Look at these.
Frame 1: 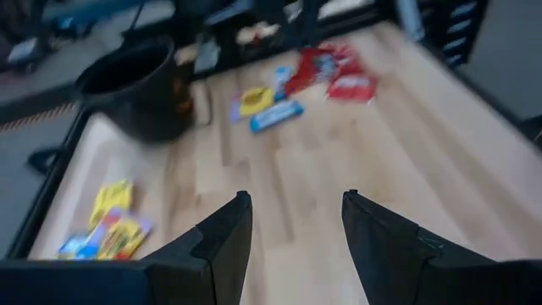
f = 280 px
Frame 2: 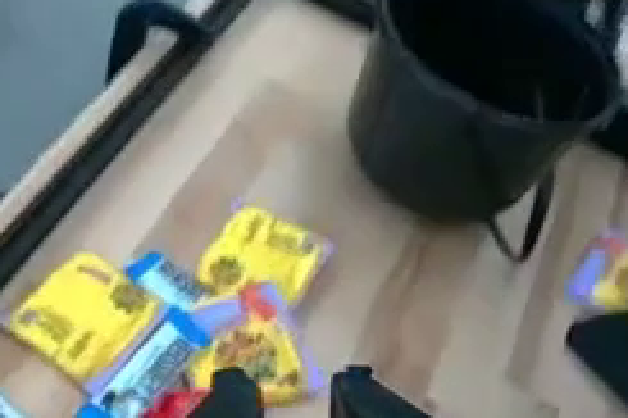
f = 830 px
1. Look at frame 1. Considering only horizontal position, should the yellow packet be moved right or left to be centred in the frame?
right
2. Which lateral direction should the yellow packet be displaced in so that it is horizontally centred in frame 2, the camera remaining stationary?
right
